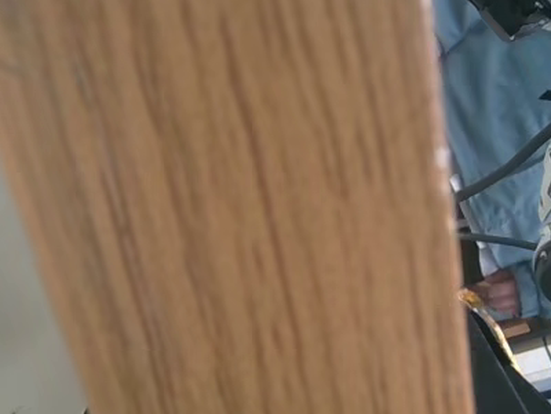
Query: Compute the depth of the point at (x=109, y=86) in camera coordinates. No need to be exact. Say it as you would aloud.
Result: Five centimetres
Query: How do the point at (x=11, y=403) and the point at (x=546, y=227) compare, which is closer to the camera?
Result: The point at (x=11, y=403)
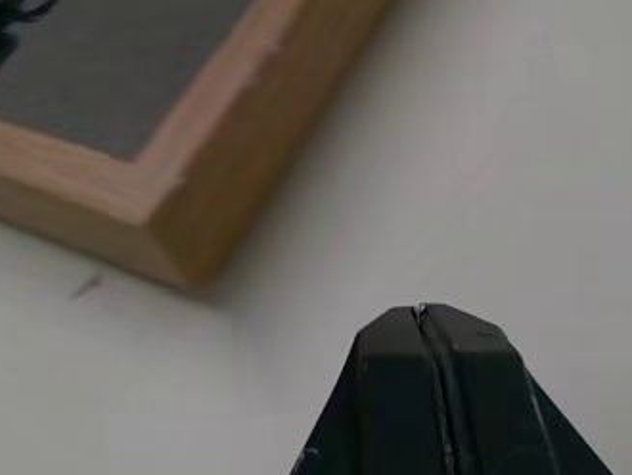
Query: Compute the depth of the point at (x=226, y=31) in camera coordinates. No need to be exact. Say it as you would aloud.
Result: Fourteen centimetres
Query: How do the point at (x=389, y=422) and the point at (x=117, y=355) compare, which is closer to the camera?
Result: The point at (x=389, y=422)
